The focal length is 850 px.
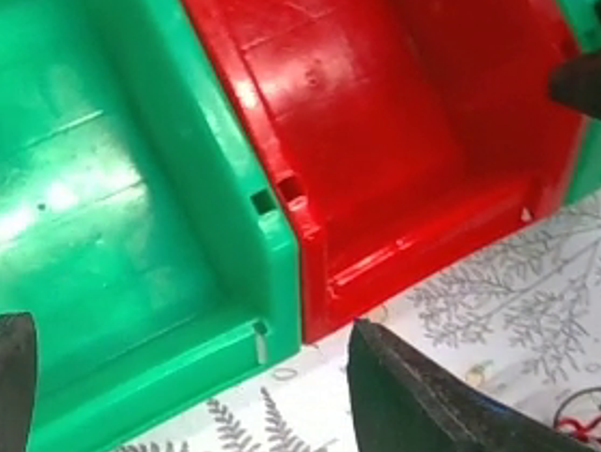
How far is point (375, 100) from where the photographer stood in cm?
35.6

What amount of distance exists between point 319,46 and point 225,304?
0.378 ft

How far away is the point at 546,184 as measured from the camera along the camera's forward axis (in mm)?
328

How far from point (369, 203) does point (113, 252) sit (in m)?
0.109

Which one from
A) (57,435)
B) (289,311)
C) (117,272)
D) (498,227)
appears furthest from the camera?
(498,227)

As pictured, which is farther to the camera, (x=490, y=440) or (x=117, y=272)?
(x=117, y=272)

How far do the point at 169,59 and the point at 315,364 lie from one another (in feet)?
0.476

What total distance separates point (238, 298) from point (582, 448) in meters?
0.216

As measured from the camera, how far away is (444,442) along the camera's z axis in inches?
3.74

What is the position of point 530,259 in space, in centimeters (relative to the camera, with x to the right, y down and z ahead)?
(9.9, 1.5, 37.9)

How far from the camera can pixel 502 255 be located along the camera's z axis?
37.5 centimetres

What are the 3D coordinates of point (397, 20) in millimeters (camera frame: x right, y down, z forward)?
(39, -85, 359)

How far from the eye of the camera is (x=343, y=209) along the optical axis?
349mm

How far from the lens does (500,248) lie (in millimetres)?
375

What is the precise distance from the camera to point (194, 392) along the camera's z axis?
28.1 centimetres

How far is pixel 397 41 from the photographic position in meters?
0.360

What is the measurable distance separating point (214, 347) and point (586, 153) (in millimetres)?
155

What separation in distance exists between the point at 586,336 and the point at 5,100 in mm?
264

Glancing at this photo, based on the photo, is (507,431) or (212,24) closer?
(507,431)

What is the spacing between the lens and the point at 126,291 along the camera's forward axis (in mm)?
307

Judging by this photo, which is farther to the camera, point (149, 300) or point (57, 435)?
point (149, 300)

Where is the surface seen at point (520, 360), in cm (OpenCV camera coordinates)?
(9.3, 5.8, 37.3)

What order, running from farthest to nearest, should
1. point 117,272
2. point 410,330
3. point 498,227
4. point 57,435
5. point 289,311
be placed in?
1. point 410,330
2. point 498,227
3. point 117,272
4. point 289,311
5. point 57,435
